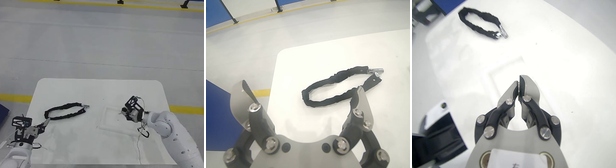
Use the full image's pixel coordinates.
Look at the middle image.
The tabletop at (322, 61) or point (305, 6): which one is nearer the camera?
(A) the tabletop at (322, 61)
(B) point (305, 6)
(A)
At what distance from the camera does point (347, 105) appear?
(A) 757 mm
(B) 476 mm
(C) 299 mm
(C)
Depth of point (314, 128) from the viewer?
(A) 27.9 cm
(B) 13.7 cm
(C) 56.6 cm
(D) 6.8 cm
(A)
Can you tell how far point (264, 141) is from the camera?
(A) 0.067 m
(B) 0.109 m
(A)
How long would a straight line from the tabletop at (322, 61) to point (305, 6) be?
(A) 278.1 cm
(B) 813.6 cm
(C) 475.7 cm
(A)
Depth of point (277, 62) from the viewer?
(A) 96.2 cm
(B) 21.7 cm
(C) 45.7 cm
(C)
